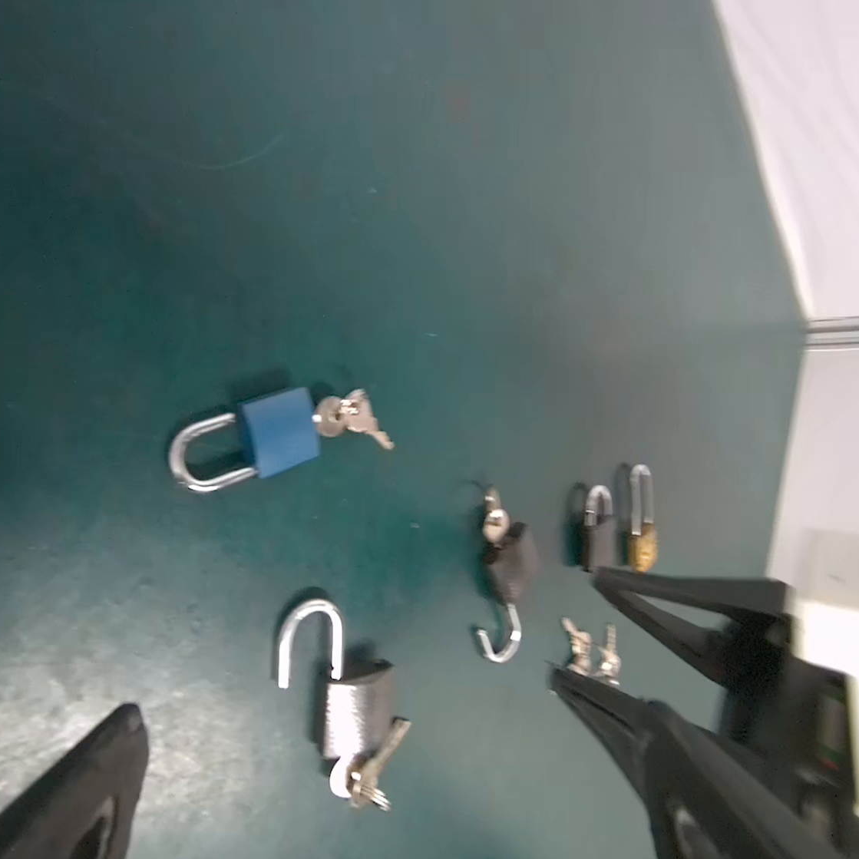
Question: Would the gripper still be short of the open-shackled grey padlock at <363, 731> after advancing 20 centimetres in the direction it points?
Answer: No.

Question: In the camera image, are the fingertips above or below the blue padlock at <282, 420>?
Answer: Below.

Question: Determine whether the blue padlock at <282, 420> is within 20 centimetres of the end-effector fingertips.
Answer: Yes.

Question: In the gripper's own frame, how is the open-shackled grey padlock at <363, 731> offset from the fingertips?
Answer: Left by 0.8 centimetres, down by 10.0 centimetres and forward by 7.4 centimetres.

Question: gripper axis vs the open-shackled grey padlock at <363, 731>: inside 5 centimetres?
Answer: No.

